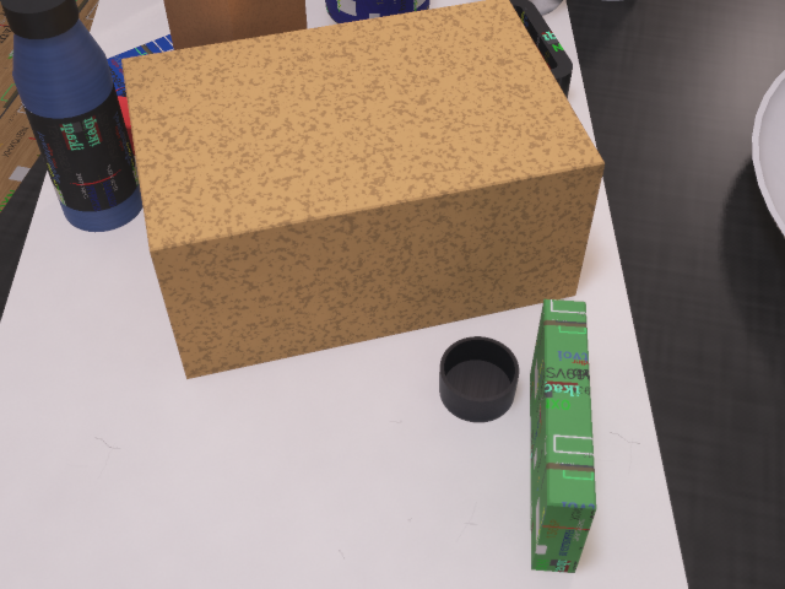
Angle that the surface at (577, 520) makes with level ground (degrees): 90 deg
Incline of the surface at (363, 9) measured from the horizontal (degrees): 90 deg
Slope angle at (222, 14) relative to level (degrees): 90 deg
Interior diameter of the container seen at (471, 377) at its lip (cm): 3.1 centimeters
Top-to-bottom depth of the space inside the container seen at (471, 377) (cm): 1.5 centimeters
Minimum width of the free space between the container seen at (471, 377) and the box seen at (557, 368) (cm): 0.6 centimeters
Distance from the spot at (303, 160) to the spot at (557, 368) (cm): 13.4 centimeters
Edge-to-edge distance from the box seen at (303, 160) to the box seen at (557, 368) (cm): 3.8 centimeters
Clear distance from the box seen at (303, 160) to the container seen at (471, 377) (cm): 2.2 centimeters
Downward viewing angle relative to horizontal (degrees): 51 deg
